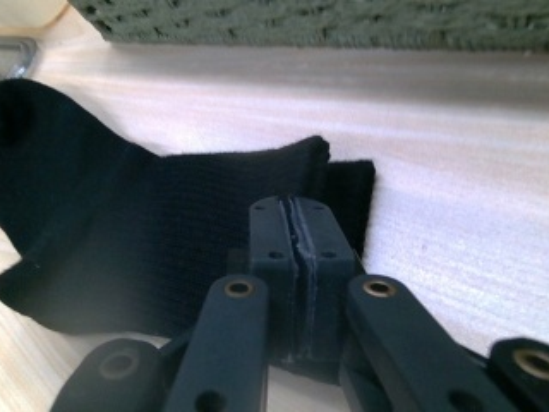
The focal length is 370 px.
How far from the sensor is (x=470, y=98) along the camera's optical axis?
13.2 centimetres

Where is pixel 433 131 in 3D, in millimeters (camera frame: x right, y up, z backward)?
(55, 26, -133)

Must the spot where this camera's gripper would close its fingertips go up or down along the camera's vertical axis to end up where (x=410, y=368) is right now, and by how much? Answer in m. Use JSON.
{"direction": "down", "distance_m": 0.016}

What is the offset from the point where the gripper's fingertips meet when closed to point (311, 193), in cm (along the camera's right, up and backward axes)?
(0.9, 1.0, -0.7)

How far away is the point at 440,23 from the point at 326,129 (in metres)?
0.053

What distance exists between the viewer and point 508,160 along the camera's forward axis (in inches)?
4.69

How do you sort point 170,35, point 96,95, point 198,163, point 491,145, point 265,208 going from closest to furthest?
point 265,208, point 491,145, point 198,163, point 170,35, point 96,95

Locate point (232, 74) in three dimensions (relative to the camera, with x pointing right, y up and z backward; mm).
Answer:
(-21, 66, -185)

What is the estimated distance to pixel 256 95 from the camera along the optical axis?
0.569 feet

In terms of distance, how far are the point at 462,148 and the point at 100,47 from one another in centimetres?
24.1

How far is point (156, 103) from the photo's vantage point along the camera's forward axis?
20.2cm

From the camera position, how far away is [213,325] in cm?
5.9

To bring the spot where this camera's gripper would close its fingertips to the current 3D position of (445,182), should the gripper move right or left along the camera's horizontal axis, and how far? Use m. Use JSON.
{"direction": "right", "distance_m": 0.053}

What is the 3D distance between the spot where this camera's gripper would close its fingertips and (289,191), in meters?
0.016

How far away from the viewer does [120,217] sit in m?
0.173

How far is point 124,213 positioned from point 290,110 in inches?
3.58

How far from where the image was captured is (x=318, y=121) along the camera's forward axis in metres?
0.154

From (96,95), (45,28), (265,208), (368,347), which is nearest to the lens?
(368,347)

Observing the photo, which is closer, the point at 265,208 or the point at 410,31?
the point at 265,208

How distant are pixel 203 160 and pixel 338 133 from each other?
6.1 cm

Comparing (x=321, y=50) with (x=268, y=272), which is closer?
(x=268, y=272)

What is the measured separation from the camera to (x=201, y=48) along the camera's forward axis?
204mm

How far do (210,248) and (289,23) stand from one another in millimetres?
103

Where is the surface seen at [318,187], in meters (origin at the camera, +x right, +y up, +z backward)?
(0.014, 0.006, -0.120)

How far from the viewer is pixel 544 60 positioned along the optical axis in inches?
4.98

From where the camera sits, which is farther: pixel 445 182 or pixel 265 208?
pixel 445 182

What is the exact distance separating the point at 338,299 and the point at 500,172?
7.6 cm
